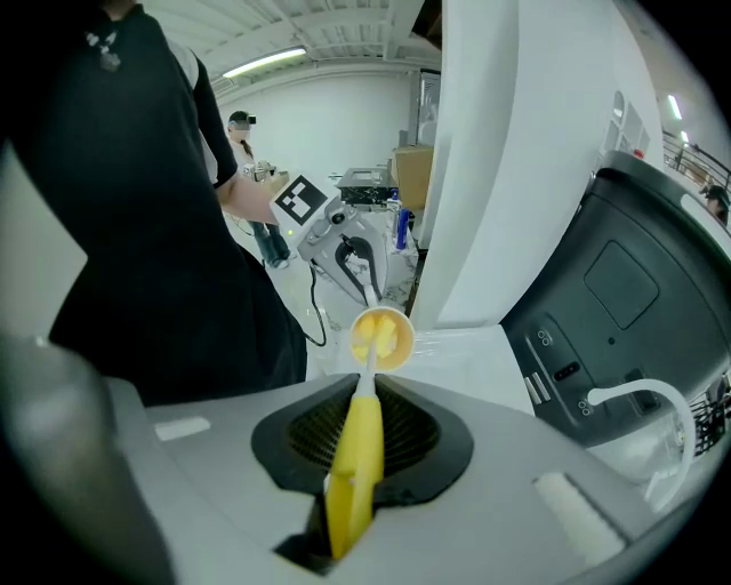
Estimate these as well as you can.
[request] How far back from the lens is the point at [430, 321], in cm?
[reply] Its depth is about 52.1 centimetres.
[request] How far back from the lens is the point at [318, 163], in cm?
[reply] Its depth is about 296.7 centimetres.
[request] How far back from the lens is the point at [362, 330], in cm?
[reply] Its depth is about 21.2 centimetres.
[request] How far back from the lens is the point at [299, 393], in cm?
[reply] Its depth is about 7.4 centimetres.
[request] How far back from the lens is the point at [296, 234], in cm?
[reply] Its depth is about 20.4 centimetres.
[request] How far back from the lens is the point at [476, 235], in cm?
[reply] Its depth is about 27.3 centimetres.
